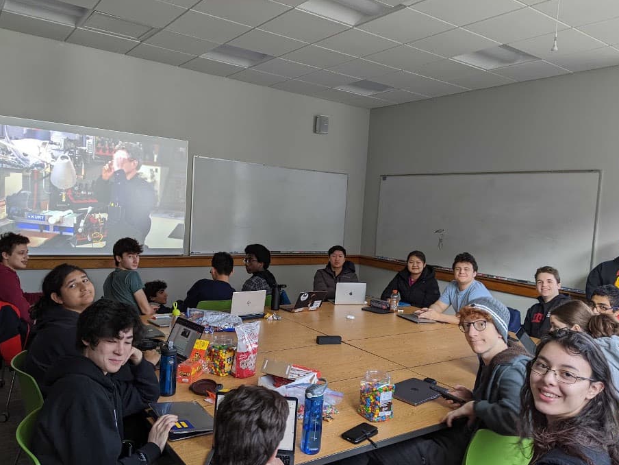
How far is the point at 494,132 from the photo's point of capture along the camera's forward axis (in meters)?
5.48

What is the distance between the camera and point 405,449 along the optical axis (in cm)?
216

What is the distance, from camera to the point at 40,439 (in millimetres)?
1506

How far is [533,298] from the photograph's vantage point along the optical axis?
16.5 feet

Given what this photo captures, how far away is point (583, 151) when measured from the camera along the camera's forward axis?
473 cm

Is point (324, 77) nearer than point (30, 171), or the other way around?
point (30, 171)

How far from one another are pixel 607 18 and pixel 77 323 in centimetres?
397

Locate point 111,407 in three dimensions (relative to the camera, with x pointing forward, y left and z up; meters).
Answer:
(1.59, 0.66, -0.58)

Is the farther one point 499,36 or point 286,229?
point 286,229

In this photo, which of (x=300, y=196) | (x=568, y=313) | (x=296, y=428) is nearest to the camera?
(x=296, y=428)

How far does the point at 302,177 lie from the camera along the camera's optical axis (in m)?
6.52

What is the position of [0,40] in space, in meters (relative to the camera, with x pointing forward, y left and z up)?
(4.44, 2.88, 1.78)

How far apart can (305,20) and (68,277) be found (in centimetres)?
276

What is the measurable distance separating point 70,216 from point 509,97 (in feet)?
16.1

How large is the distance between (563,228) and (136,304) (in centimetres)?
413

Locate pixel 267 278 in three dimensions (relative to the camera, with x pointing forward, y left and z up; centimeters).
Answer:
(413, 36, -39)

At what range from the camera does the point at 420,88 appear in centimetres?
574

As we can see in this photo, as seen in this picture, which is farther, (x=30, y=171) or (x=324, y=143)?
(x=324, y=143)

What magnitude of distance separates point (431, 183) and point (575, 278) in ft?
6.91

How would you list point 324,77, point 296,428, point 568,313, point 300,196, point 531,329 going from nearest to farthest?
point 296,428, point 568,313, point 531,329, point 324,77, point 300,196

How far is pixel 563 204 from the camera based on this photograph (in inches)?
192

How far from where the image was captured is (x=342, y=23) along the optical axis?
3.94 meters

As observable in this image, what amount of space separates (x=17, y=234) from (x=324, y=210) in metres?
3.79
